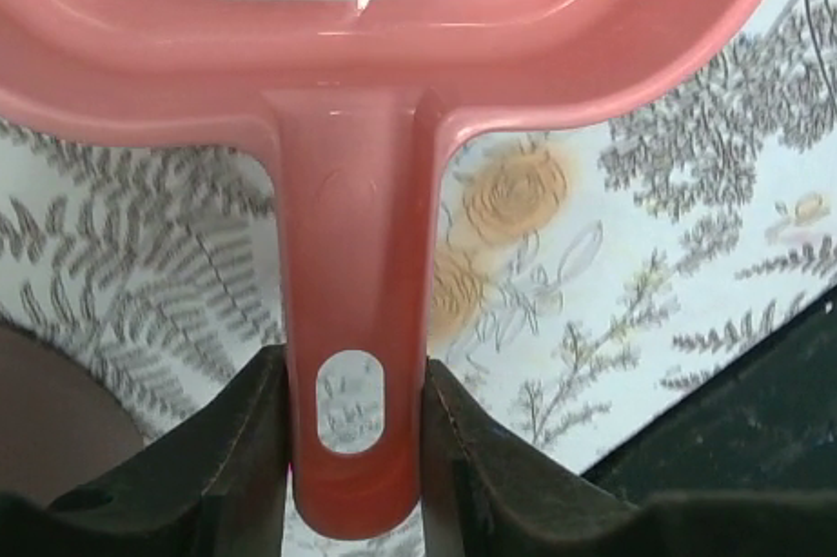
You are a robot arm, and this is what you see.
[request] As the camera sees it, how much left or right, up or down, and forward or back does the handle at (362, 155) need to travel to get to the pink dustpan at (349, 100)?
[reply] 0.1 inches to the left, 0.3 inches up, 0.1 inches back
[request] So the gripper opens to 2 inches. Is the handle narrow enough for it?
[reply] yes
